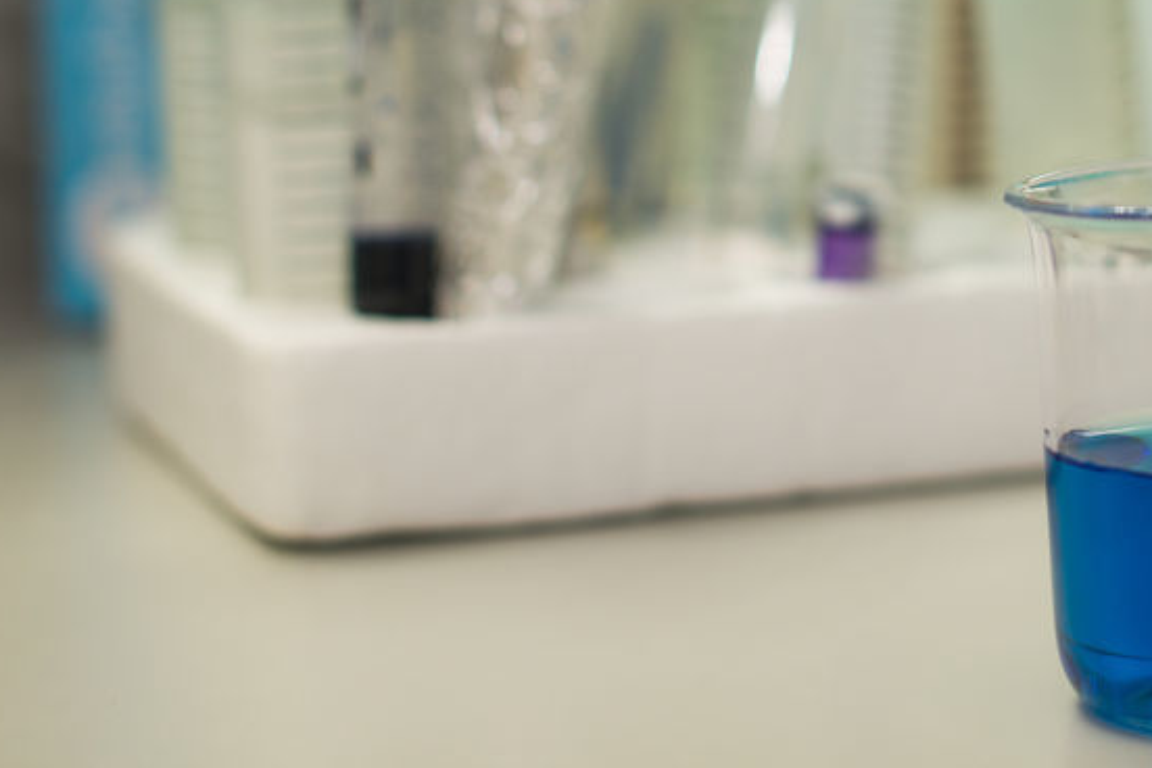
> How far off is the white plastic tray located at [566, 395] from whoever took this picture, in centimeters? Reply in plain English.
Approximately 64.1 centimetres.
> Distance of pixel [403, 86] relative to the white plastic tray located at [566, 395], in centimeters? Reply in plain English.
approx 6.1 centimetres
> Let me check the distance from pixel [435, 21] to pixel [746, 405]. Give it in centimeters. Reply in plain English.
Around 8.8 centimetres.
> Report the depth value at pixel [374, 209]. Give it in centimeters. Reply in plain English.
Pixel [374, 209] sits about 64.0 centimetres away.
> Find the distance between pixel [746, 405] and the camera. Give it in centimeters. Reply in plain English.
Depth: 65.1 centimetres.
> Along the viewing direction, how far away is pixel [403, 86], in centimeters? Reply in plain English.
Somewhere near 64.1 centimetres.
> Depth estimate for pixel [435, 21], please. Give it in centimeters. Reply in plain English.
It's 64.9 centimetres away.
